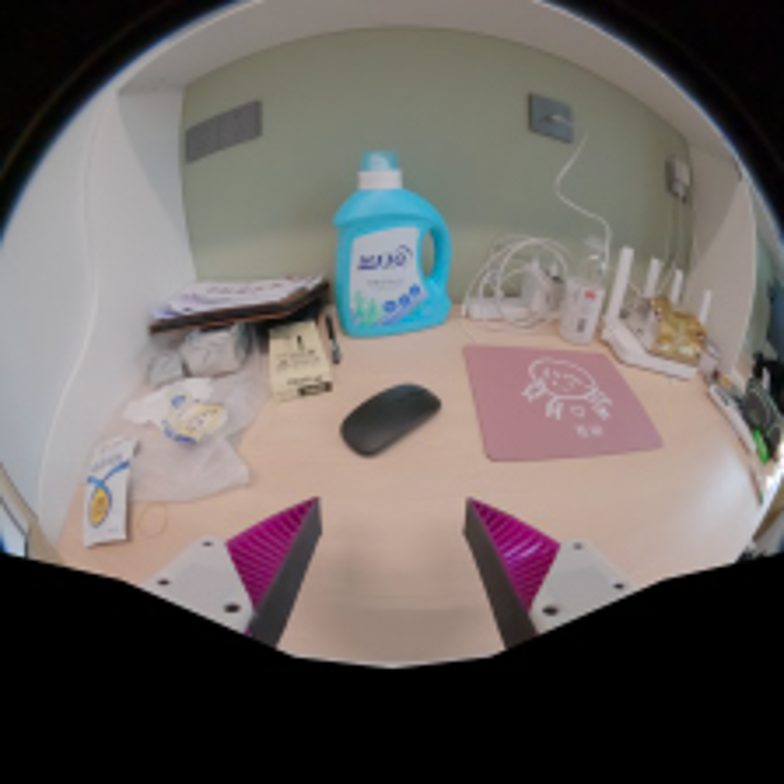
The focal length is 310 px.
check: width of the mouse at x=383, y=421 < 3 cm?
No.
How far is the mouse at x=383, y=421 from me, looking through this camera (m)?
0.298 m.
